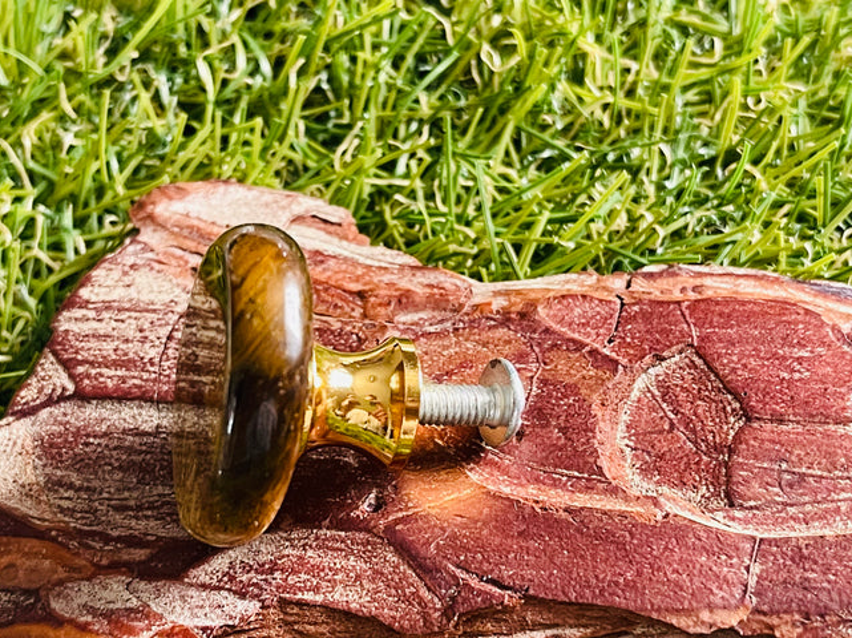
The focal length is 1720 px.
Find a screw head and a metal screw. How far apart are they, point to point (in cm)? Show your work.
Screw head: pixel (512, 398), depth ~ 17.7 cm
Metal screw: pixel (477, 403), depth ~ 17.6 cm
Difference across the image ~ 0.4 cm
Depth difference = 17.7 - 17.6 = 0.1 cm
Straight-line distance = sqrt(difference across the image**2 + depth difference**2) = sqrt(0.4**2 + 0.1**2) = 0.4 cm
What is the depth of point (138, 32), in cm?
22.4
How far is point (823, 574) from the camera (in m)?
0.18
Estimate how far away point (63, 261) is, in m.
0.21
